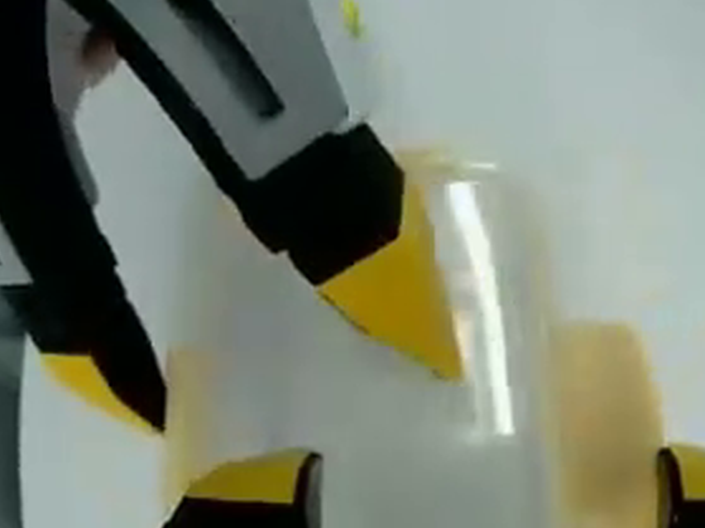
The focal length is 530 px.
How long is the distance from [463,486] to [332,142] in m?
0.156

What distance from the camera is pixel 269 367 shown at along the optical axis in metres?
0.230

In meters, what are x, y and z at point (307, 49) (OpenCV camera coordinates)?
(-0.008, -0.033, 0.080)

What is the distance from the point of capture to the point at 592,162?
0.742 feet

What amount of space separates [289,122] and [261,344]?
164mm

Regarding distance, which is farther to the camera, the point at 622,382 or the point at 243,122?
the point at 622,382

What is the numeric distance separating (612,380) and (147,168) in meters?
0.262

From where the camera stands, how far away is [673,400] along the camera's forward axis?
0.181 m

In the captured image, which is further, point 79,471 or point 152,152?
point 152,152

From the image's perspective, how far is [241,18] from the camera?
0.075 meters

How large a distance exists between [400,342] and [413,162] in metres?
0.150

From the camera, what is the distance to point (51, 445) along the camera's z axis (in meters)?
0.245

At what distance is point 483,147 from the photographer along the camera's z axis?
0.242m

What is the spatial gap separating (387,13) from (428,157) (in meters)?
0.107

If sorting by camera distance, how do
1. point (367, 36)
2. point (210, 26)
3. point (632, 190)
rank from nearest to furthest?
point (210, 26), point (632, 190), point (367, 36)

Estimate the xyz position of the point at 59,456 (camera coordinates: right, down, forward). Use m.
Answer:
(-0.161, 0.103, 0.242)

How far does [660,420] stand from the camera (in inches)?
7.06

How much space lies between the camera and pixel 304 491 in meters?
0.095

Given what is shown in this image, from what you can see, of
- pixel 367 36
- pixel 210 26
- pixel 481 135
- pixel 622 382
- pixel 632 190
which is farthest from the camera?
pixel 367 36

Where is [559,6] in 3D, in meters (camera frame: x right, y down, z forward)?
(0.115, -0.149, 0.266)

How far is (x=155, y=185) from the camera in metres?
0.284

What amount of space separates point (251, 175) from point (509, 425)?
153 millimetres
